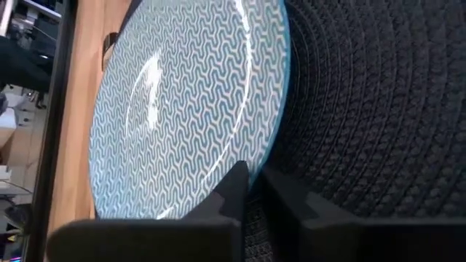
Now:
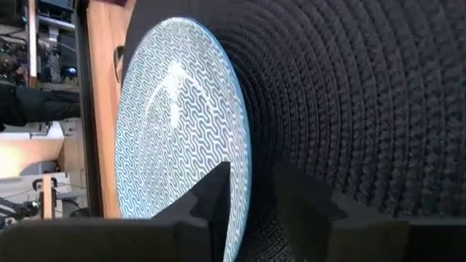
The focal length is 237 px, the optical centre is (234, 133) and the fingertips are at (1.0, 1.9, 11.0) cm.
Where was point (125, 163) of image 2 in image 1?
[100, 160]
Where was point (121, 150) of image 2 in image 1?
[95, 147]
